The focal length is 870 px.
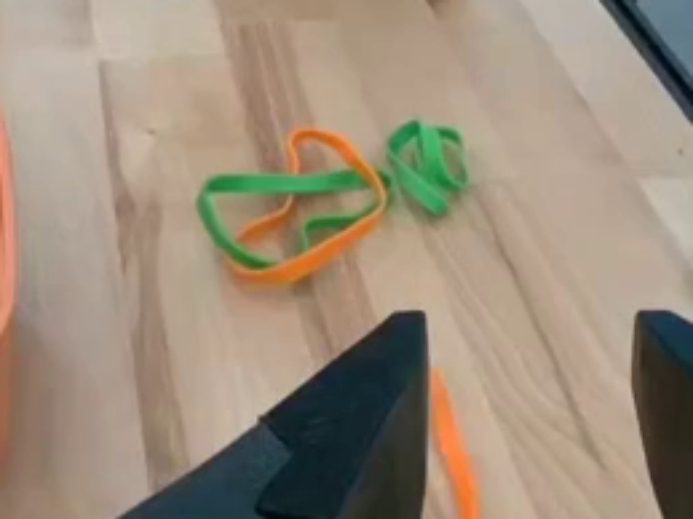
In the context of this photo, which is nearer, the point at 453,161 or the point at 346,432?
the point at 346,432

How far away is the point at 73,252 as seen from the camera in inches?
10.49

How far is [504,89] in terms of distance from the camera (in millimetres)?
349

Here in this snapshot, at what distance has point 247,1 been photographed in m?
0.363

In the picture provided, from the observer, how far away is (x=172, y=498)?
66 mm

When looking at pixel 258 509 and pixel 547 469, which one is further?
pixel 547 469

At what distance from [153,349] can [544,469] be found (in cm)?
11.2

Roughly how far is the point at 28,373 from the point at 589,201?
0.192 m

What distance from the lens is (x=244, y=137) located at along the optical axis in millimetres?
308

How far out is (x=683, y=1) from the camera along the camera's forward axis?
6.780 feet

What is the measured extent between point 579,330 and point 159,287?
0.129 metres

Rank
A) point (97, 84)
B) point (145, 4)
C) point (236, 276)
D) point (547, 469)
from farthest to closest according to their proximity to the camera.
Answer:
point (145, 4) > point (97, 84) > point (236, 276) > point (547, 469)

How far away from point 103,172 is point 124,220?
0.075 ft

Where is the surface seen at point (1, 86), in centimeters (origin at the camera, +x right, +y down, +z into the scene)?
(-11.7, -6.0, 31.0)

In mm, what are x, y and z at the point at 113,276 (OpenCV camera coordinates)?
(-66, 5, 262)

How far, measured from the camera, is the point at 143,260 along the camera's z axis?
0.268m

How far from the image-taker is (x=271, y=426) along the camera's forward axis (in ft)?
0.250
